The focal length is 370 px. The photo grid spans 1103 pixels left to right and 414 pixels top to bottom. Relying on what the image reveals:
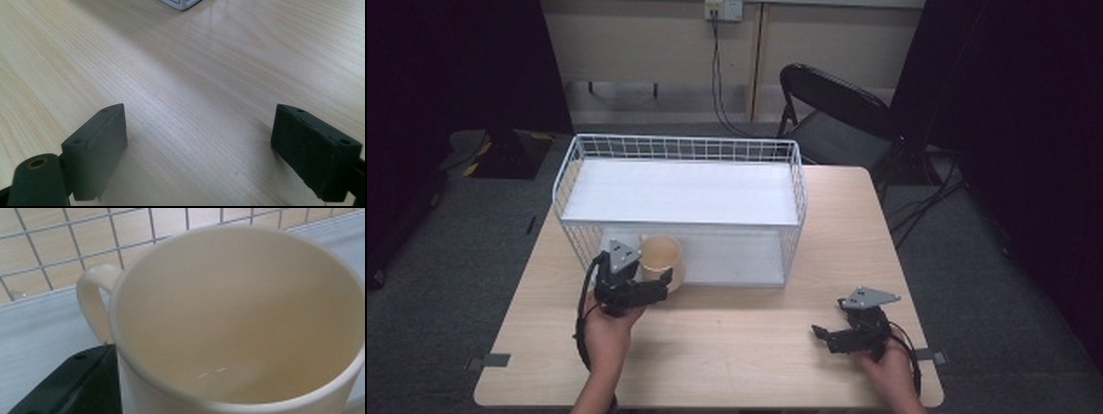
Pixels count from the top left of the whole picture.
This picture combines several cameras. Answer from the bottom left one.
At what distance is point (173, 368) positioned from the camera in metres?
0.18

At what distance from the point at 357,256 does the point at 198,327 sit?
16.4 centimetres

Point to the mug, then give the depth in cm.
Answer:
[243, 368], 19.3 cm

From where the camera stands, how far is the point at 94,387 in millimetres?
84

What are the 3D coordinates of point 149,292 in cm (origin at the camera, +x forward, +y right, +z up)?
(14.6, -1.2, 0.7)

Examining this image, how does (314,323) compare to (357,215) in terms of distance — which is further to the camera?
(357,215)

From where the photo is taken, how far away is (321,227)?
0.30 metres

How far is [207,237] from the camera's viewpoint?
0.15m

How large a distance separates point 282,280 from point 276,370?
0.162 ft

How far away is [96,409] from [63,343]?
0.16m

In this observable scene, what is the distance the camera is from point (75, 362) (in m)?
0.09

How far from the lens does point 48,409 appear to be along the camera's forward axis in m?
0.07

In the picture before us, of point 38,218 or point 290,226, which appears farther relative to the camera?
point 38,218

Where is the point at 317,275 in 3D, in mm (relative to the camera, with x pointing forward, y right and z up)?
(147, 55, 15)

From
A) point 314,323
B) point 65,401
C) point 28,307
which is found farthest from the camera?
point 28,307

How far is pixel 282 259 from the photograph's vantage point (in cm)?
15.6

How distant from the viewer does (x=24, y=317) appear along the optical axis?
24.9 cm

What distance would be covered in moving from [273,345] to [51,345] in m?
0.13
